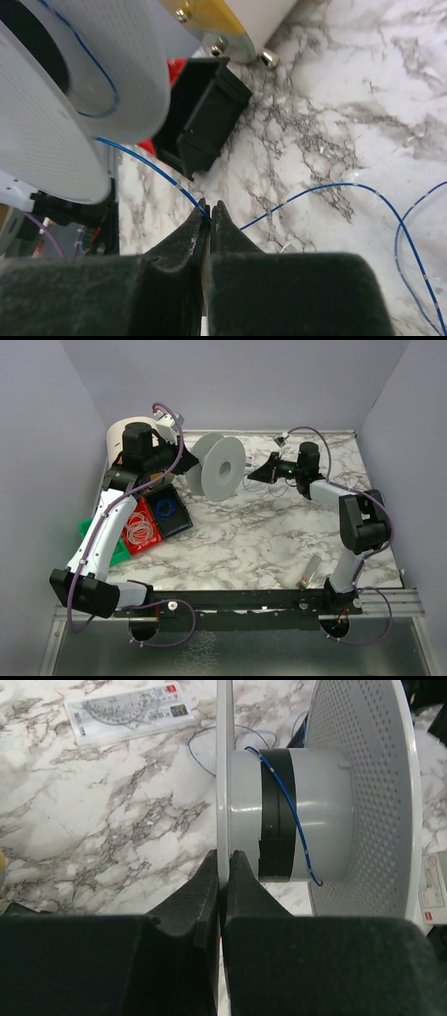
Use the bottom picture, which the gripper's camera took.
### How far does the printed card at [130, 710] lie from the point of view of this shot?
I'd estimate 19.7 inches.

